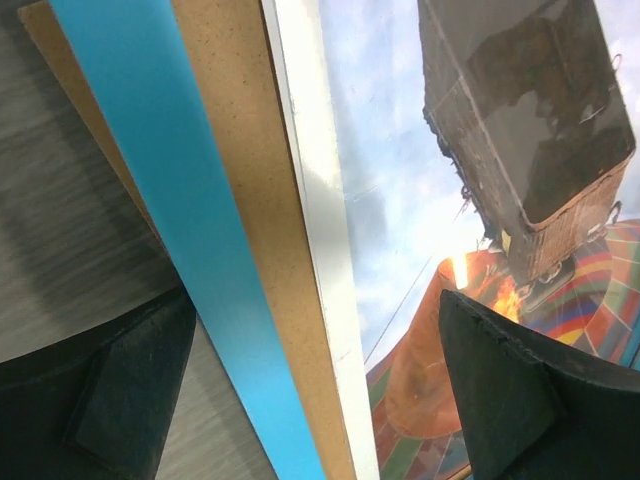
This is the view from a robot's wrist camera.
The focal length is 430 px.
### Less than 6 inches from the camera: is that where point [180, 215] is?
Yes

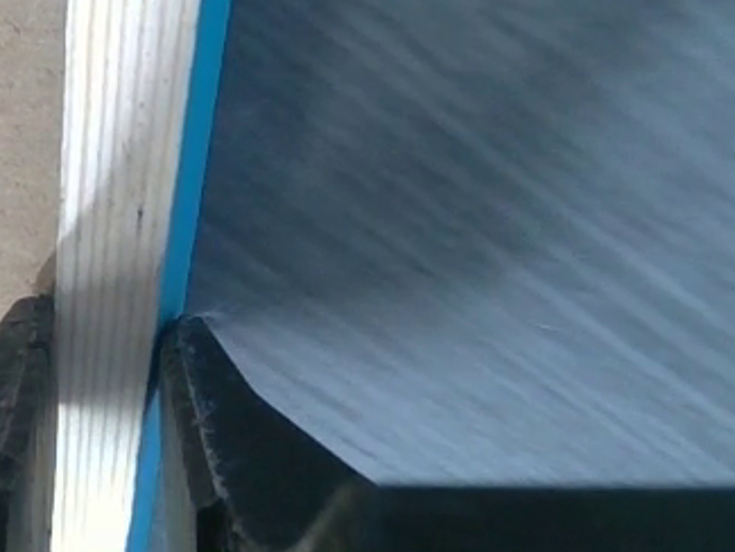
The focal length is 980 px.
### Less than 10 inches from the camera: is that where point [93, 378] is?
Yes

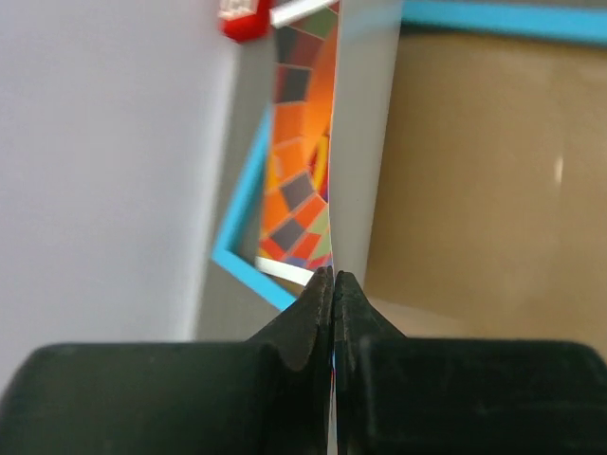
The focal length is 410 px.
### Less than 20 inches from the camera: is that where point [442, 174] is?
Yes

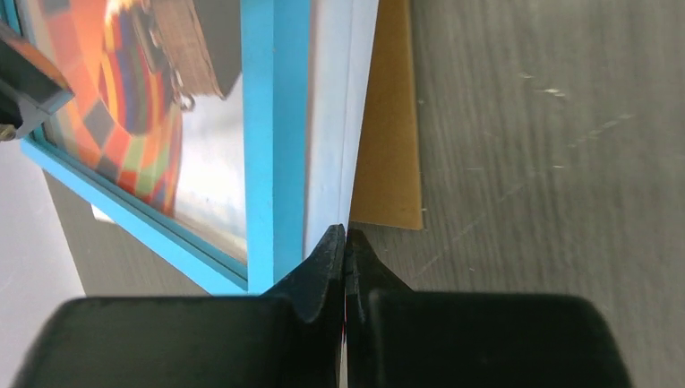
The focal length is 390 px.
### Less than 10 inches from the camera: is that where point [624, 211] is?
Yes

